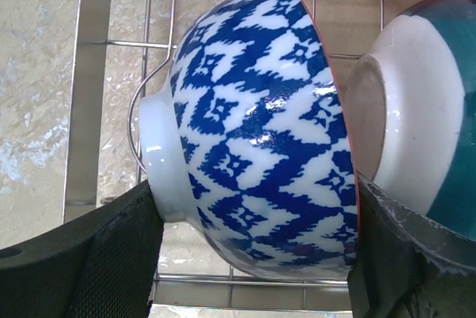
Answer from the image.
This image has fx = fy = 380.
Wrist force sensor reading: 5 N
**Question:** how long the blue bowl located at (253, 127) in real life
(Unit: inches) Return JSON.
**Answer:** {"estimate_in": 3.2}

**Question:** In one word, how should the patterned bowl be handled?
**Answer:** Gently

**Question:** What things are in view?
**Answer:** A blue and white patterned bowl, a teal and white bowl, a metal wire rack and a stone-like surface are in view.

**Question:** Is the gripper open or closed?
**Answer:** The gripper is open, with its two dark fingers apart.

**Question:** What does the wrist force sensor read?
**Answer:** The wrist force sensor reads 5 N.

